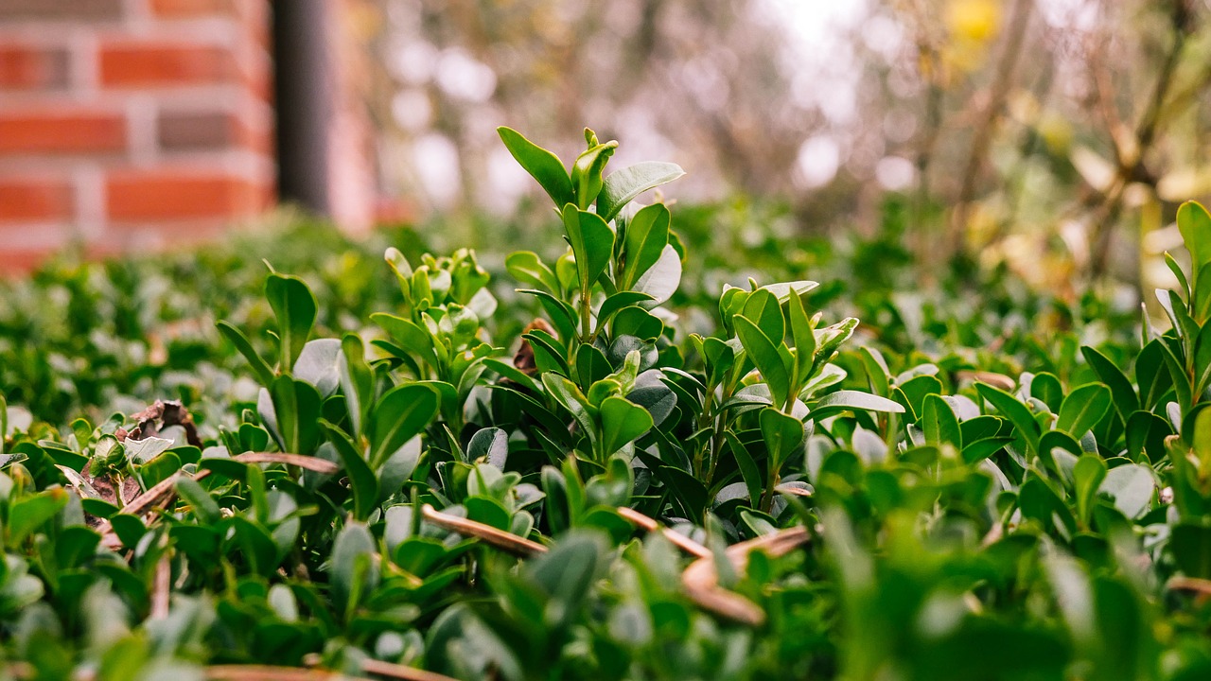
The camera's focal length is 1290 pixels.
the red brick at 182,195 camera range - 134.6cm
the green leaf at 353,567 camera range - 26.7cm
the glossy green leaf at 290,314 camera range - 31.5cm
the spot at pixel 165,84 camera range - 131.3cm
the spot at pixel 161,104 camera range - 131.9cm
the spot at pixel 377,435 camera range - 29.1cm
